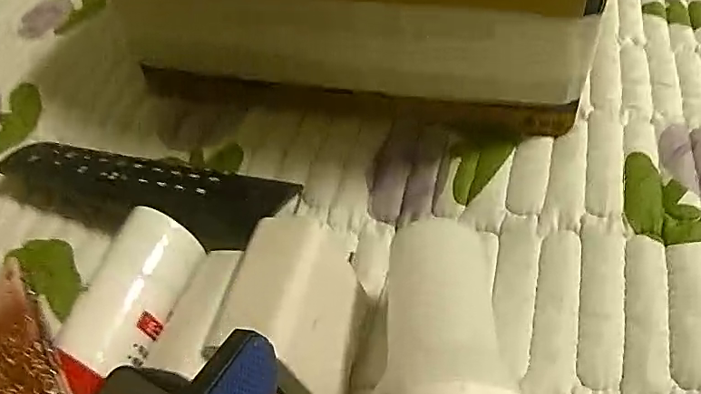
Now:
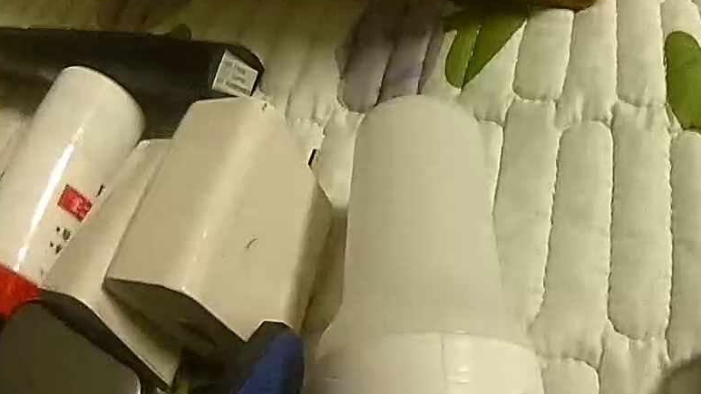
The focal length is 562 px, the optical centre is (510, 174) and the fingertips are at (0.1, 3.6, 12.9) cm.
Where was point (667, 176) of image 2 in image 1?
[622, 270]
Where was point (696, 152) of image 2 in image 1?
[645, 250]
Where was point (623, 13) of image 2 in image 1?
[592, 136]
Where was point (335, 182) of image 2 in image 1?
[370, 277]
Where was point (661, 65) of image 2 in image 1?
[620, 181]
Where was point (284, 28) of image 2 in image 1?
[321, 150]
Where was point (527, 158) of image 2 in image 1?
[516, 259]
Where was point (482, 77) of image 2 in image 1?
[482, 196]
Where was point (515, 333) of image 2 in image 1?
[509, 384]
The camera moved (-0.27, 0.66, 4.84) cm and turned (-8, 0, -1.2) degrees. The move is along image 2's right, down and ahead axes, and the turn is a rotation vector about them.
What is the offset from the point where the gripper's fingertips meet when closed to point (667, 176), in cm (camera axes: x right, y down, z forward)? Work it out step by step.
Match in image 1: (622, 270)
Lens distortion: small
Corrected for the turn = (622, 270) rotated by (8, 0, 1.2) degrees = (619, 193)
Shift in x = 619 - 667 = -48 px
Pixels from centre = 619 - 510 = 109 px
Depth = (focal length * move right - pixels from centre * move ahead) / shift = (562 * (-0.27) - 109 * 4.84) / (-48) = (-151.74 - 527.56) / (-48) = -679.3 / (-48) = 14.2 cm
Right of the camera = (x - centre x) * depth / focal length = (667 - 510) * 14.2 / 562 = 4.0 cm
Down from the camera = (y - centre y) * depth / focal length = (176 - 174) * 14.2 / 562 = 0.1 cm
Offset = (right, down, depth) - fingertips = (4.0, 0.1, 14.2) - (0.1, 3.6, 12.9) = (3.9, -3.5, 1.3) cm
Would the fingertips close on that exact spot? no
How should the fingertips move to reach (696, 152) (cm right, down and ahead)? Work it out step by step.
Match in image 1: (645, 250)
Lens distortion: small
Corrected for the turn = (645, 250) rotated by (8, 0, 1.2) degrees = (643, 174)
Shift in x = 643 - 696 = -53 px
Pixels from centre = 643 - 510 = 133 px
Depth = (focal length * move right - pixels from centre * move ahead) / shift = (562 * (-0.27) - 133 * 4.84) / (-53) = (-151.74 - 643.72) / (-53) = -795.46 / (-53) = 15.0 cm
Right of the camera: about 5.2 cm
Down from the camera: about -0.6 cm
Offset = (right, down, depth) - fingertips = (5.2, -0.6, 15.0) - (0.1, 3.6, 12.9) = (5.1, -4.2, 2.1) cm
Would the fingertips close on that exact spot? no
